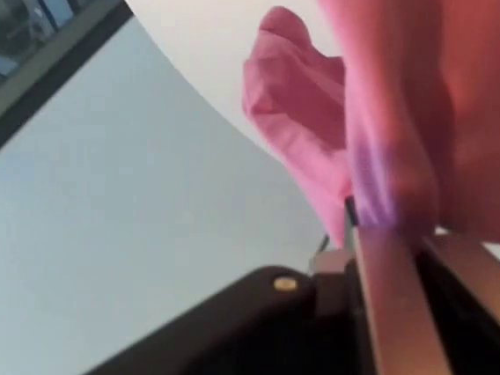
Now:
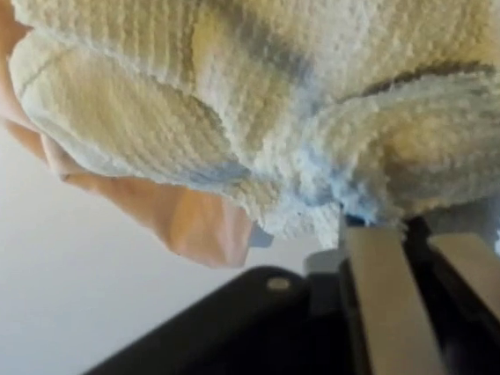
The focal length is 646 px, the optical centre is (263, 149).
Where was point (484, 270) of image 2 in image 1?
on the gripper
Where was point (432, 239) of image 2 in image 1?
on the gripper
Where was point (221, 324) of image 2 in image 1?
on the gripper
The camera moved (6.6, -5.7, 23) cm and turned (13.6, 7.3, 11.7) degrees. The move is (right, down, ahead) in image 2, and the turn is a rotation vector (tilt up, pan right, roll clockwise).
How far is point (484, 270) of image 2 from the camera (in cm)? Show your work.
In image 1: it moves with the camera, so can't triangulate
Depth by eye ≈ 12.1 cm
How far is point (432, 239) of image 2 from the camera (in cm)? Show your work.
In image 1: it moves with the camera, so can't triangulate
Depth by eye ≈ 14.0 cm
